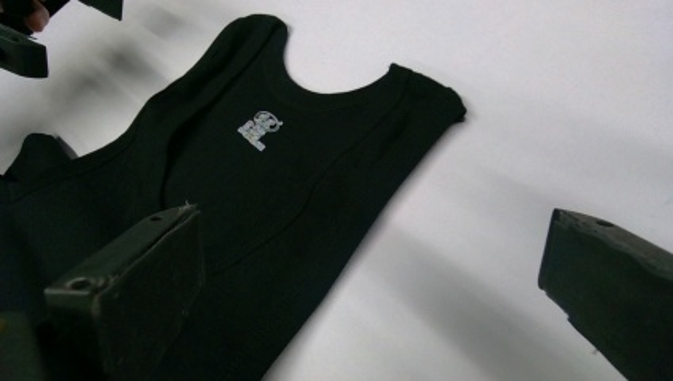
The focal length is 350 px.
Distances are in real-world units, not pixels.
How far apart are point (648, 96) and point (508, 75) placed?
60 millimetres

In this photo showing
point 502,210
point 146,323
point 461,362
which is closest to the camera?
point 146,323

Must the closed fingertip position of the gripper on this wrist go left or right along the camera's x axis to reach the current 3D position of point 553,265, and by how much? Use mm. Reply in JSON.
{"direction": "right", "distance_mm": 46}

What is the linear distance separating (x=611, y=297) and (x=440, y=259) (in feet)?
0.275

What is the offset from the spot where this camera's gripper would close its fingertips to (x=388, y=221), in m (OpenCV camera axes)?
(0.017, 0.009, 0.057)

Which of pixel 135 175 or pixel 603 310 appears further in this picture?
pixel 135 175

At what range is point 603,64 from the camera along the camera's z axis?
0.554ft

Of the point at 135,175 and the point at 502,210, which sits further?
the point at 135,175

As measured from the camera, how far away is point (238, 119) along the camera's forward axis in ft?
0.754

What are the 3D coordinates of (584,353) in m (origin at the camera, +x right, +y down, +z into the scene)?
(0.090, 0.059, 0.124)

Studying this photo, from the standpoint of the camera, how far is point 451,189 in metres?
0.166

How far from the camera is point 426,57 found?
206mm

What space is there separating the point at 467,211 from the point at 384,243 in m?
0.041

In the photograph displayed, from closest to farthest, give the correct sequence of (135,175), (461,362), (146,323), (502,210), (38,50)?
(146,323), (461,362), (502,210), (38,50), (135,175)

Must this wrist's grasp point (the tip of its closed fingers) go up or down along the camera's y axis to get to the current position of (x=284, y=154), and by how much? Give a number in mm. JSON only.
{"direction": "up", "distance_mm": 28}

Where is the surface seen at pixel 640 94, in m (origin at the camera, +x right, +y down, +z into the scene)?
(0.139, -0.044, 0.157)

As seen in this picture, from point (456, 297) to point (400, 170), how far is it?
6.5 cm

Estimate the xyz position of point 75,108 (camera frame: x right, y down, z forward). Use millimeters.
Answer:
(-237, -74, 312)

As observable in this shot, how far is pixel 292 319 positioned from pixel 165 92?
0.668 feet

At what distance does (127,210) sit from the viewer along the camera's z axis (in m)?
0.225

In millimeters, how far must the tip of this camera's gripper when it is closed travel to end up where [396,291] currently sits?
59

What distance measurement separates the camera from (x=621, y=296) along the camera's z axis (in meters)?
0.069

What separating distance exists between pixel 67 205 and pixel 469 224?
0.269 meters

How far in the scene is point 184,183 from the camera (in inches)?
8.66

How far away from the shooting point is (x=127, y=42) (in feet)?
1.096

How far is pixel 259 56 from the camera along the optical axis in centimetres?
25.1

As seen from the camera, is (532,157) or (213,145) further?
(213,145)
